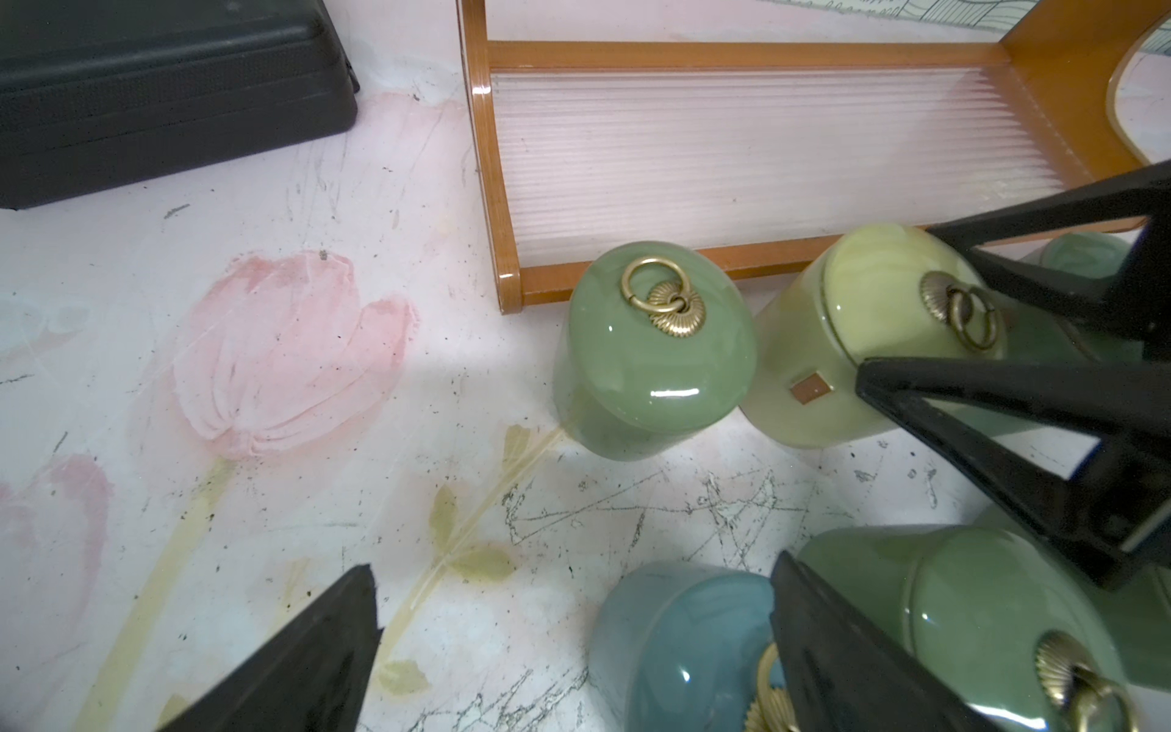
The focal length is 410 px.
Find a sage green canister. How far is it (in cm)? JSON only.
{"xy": [648, 382], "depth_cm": 14.0}
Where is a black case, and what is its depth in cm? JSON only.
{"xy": [144, 89], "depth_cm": 19.3}
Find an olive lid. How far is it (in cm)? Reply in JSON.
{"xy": [884, 321], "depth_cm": 15.3}
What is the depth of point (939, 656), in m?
0.127
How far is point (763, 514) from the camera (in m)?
0.214
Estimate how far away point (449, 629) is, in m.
0.177
